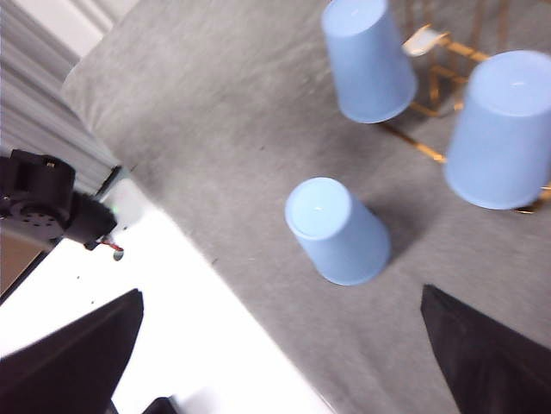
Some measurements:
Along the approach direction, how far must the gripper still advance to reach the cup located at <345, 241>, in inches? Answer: 7.2
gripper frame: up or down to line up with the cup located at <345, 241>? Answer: down
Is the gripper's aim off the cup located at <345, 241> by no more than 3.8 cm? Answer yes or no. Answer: no
